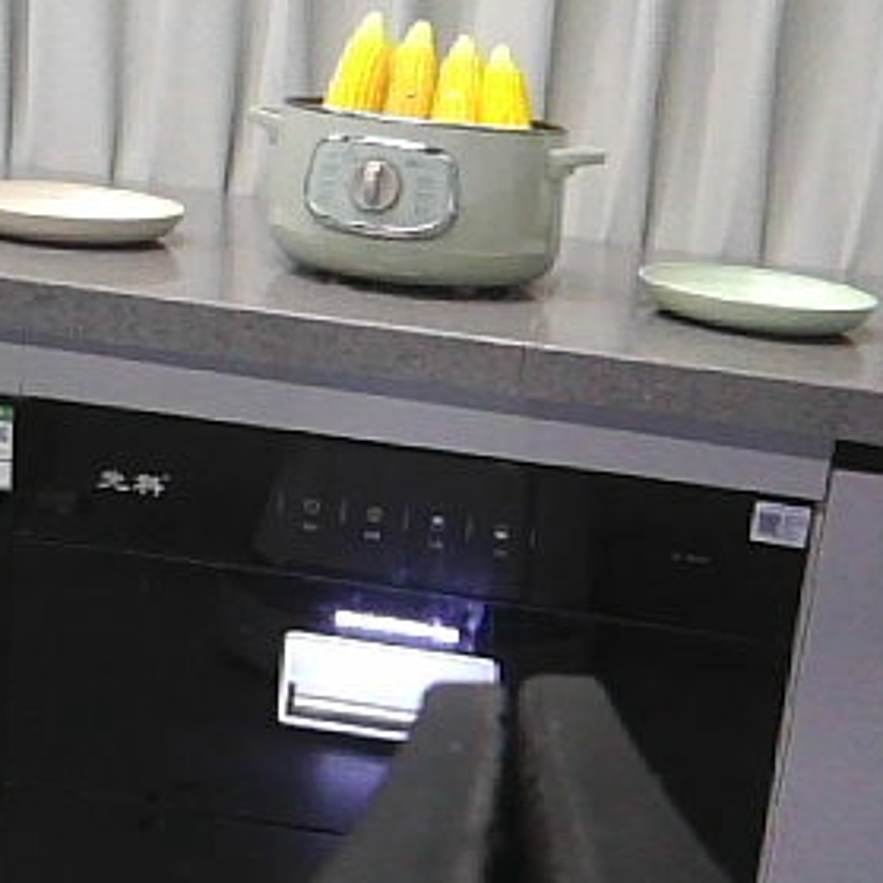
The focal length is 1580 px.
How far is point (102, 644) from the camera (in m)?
1.201
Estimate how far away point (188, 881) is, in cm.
124.3
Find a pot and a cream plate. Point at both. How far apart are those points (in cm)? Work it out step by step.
Pot: pixel (375, 197), depth: about 118.9 cm
Cream plate: pixel (830, 311), depth: about 122.0 cm
Offset in the image plane: about 35.8 cm
Depth offset = 122.0 - 118.9 = 3.1 cm
Distance = sqrt(offset in the image plane^2 + depth offset^2) = sqrt(35.8^2 + 3.1^2) = 35.9 cm
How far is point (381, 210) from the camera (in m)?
1.194
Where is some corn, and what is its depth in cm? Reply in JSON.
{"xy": [368, 55], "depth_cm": 133.4}
